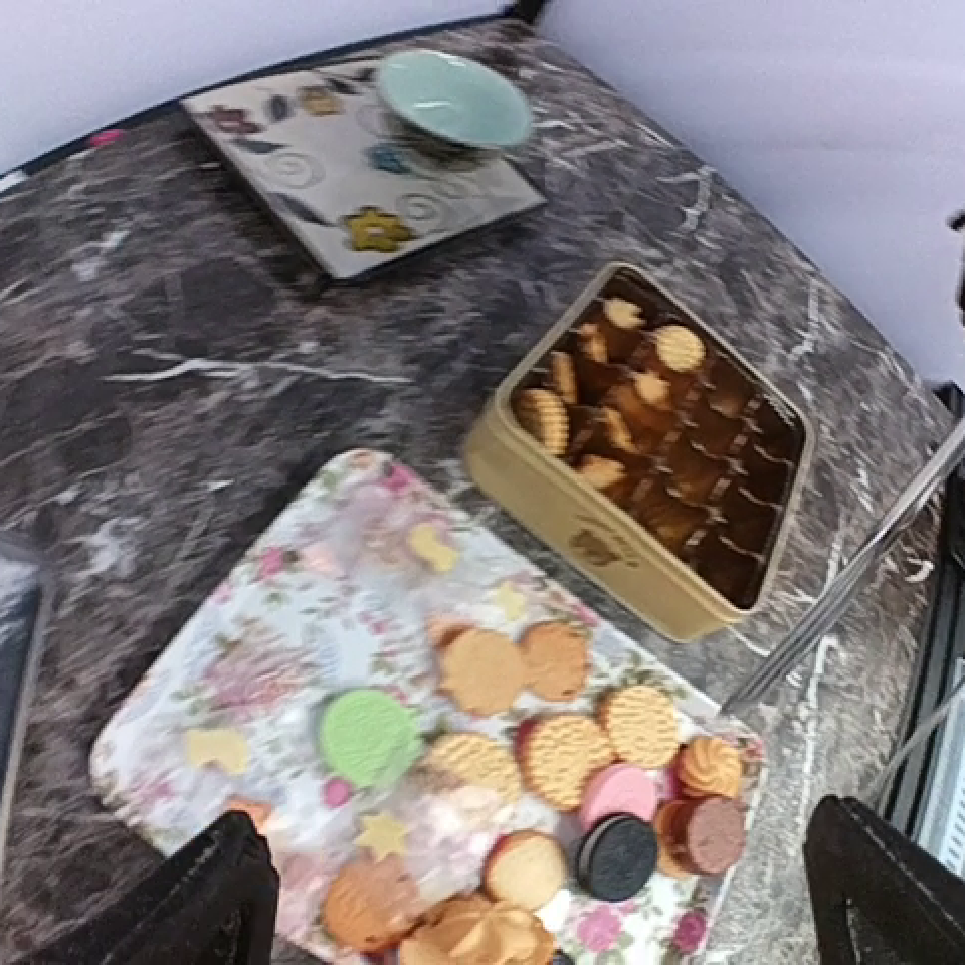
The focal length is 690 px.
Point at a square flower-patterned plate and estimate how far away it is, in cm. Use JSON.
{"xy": [318, 614], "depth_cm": 30.5}
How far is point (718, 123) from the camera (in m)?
0.732
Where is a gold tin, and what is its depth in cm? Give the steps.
Pixel: (686, 541)
Opposite edges: (530, 353), (775, 561)
Apparent size = √((775 - 530)² + (561 - 353)²) = 321 px
Actual size ≈ 18.1 cm
Distance from the camera = focal length · actual size / apparent size = 690 · 18.1 / 321 = 38.9 cm
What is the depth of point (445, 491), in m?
0.369
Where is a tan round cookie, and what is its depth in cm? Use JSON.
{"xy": [636, 714], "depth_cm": 34.3}
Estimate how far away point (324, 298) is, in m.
0.390
